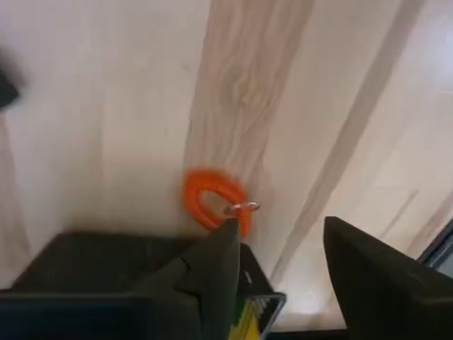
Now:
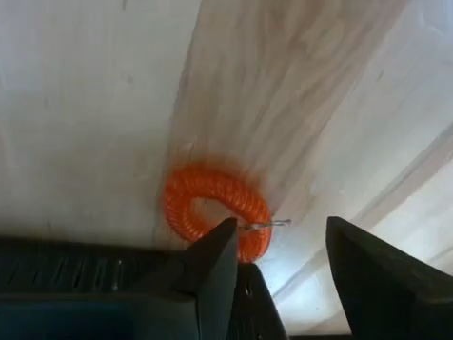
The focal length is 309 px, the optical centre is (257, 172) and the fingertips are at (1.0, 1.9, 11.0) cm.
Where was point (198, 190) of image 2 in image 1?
[202, 186]
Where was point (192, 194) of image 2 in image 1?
[199, 189]
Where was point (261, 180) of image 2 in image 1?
[238, 178]
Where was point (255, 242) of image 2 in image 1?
[241, 218]
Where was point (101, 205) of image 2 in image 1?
[146, 203]
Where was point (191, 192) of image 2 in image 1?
[198, 188]
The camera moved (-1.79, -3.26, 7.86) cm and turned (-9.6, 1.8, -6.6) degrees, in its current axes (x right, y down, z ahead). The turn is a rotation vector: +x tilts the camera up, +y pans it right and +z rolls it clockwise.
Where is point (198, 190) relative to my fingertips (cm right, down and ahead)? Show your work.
Match in image 1: (202, 186)
Lens distortion: small
Without the rotation = (202, 186) rotated by (9.6, -1.8, 6.6) degrees = (193, 127)
Parallax in y = 127 - 190 = -63 px
Pixels from centre = 127 - 172 = -45 px
Depth = (focal length * move down - pixels from centre * move ahead) / parallax = (309 * (-3.26) - (-45) * 7.86) / (-63) = (-1007.34 - (-353.7)) / (-63) = -653.64 / (-63) = 10.4 cm
Right of the camera = (x - centre x) * depth / focal length = (198 - 257) * 10.4 / 309 = -2.0 cm
Down from the camera = (y - centre y) * depth / focal length = (190 - 172) * 10.4 / 309 = 0.6 cm
From the fingertips = (right, down, depth) - fingertips = (-2.0, 0.6, 10.4) - (1.0, 1.9, 11.0) = (-3.0, -1.3, -0.6) cm
Between the fingers? maybe
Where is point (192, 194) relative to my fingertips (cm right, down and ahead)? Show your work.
Match in image 1: (199, 189)
Lens distortion: small
Without the rotation = (199, 189) rotated by (9.6, -1.8, 6.6) degrees = (190, 130)
Parallax in y = 130 - 194 = -64 px
Pixels from centre = 130 - 172 = -42 px
Depth = (focal length * move down - pixels from centre * move ahead) / parallax = (309 * (-3.26) - (-42) * 7.86) / (-64) = (-1007.34 - (-330.12)) / (-64) = -677.22 / (-64) = 10.6 cm
Right of the camera = (x - centre x) * depth / focal length = (192 - 257) * 10.6 / 309 = -2.2 cm
Down from the camera = (y - centre y) * depth / focal length = (194 - 172) * 10.6 / 309 = 0.8 cm
From the fingertips = (right, down, depth) - fingertips = (-2.2, 0.8, 10.6) - (1.0, 1.9, 11.0) = (-3.2, -1.1, -0.4) cm
Between the fingers? maybe
